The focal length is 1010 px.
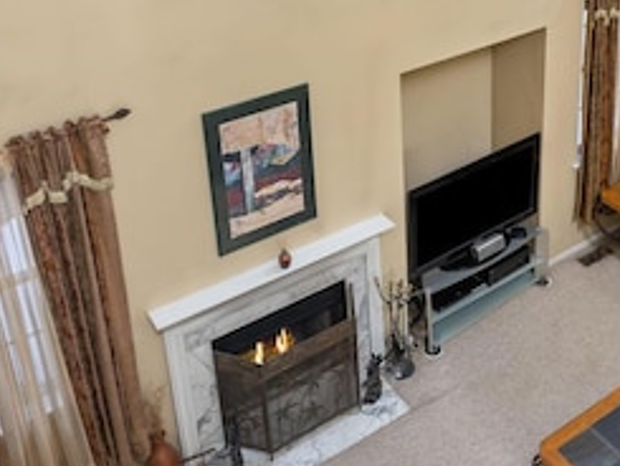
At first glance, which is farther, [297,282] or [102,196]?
[297,282]

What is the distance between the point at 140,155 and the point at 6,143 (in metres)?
0.69

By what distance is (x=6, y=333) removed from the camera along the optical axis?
18.2 ft

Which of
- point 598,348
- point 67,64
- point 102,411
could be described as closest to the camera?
point 67,64

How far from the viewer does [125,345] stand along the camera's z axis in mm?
5928

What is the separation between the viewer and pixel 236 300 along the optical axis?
6198 mm

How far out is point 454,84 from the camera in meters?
7.16

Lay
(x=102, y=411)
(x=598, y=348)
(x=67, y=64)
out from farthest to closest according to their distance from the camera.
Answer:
(x=598, y=348) > (x=102, y=411) > (x=67, y=64)

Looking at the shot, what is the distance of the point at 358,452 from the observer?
6.66 m

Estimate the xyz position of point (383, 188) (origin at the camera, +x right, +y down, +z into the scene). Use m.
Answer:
(0.48, -0.29, 6.61)

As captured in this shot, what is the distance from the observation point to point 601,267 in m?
8.03

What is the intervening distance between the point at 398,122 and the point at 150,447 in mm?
2469

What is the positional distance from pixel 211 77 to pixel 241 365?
1810 millimetres

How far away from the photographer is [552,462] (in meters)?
5.79

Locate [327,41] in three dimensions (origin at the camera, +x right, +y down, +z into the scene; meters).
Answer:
(0.11, -1.11, 5.86)

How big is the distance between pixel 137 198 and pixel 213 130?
0.54 meters

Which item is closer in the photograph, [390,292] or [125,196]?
[125,196]

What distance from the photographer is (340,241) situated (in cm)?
649

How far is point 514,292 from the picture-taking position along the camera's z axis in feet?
25.6

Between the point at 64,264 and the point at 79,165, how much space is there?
1.83 feet

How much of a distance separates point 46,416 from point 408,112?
299 centimetres

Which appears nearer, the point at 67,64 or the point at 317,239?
the point at 67,64

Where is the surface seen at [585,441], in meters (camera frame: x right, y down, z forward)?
(1.63, 1.24, 5.91)
